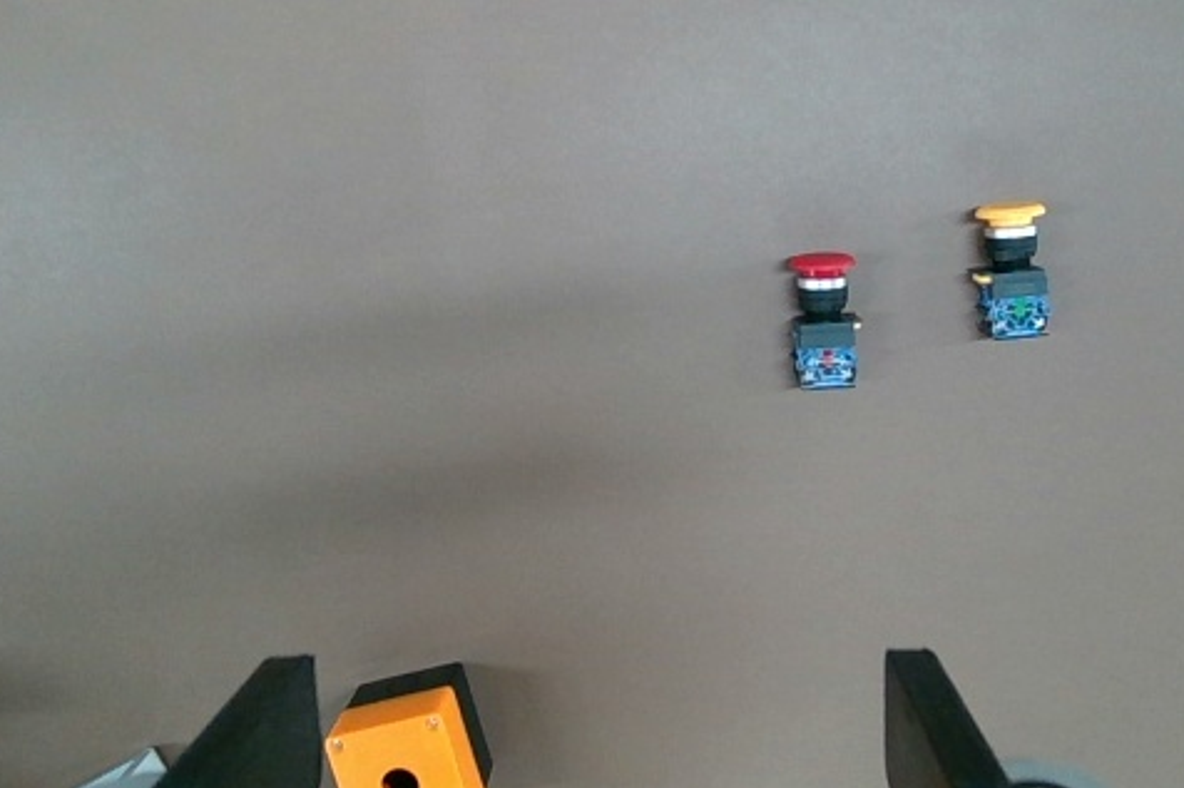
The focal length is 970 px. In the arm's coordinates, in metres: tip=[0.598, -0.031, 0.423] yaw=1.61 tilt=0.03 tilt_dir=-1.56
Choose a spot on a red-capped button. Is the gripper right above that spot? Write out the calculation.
Red-capped button: at (827, 264)
Where the gripper would land: (660, 337)
Gap right in the image ~ 0.096 m
Gap up in the image ~ 0.045 m
Image right, in the arm's axes = (cos(yaw), sin(yaw)) = (cos(1.61), sin(1.61)) = (-0.039, 0.999)
Image up, in the arm's axes = (-sin(yaw), cos(yaw)) = (-0.999, -0.039)
Move = gap right * image right + gap up * image up = 0.096 * (-0.039, 0.999) + 0.045 * (-0.999, -0.039) = (-0.049, 0.094) m
Goal = tip + move = (0.598, -0.031) + (-0.049, 0.094) = (0.549, 0.063) m
Distance to move = sqrt((-0.049)**2 + 0.094**2) = 0.106 m
Lined up (within 0.02 m)? 0.106 >= 0.02, so no
